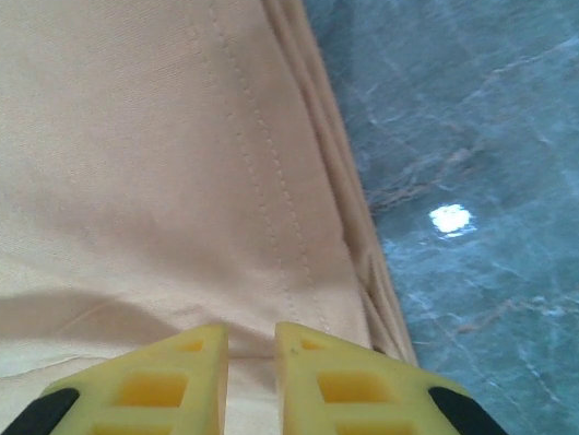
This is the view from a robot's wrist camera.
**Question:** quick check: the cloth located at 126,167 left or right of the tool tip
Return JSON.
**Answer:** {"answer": "left"}

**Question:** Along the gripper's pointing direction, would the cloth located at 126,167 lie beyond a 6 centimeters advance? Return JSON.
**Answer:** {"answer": false}

